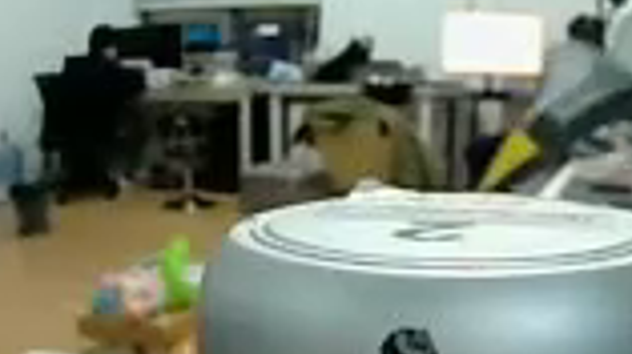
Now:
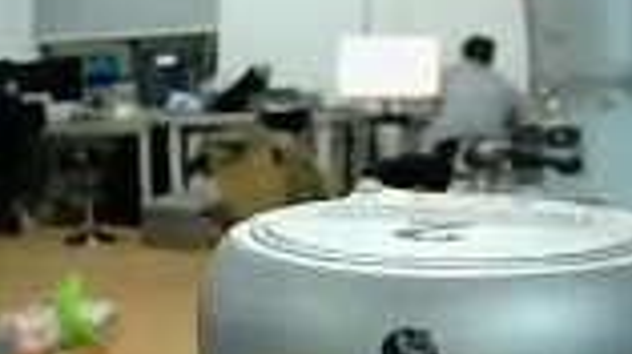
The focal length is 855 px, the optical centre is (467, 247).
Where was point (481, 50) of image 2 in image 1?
[588, 30]
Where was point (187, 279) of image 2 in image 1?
hidden
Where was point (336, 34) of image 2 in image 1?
[440, 9]
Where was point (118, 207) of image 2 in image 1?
[217, 173]
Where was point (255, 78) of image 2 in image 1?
[358, 50]
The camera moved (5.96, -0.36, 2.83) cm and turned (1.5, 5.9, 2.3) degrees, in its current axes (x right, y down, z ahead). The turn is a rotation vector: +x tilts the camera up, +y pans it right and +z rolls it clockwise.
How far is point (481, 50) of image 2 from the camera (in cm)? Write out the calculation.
Match in image 1: (588, 30)
Lens distortion: too large to triangulate
Depth ~ 449.3 cm
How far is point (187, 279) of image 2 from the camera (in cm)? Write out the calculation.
Match in image 1: hidden, so can't triangulate
Depth ~ 408.2 cm
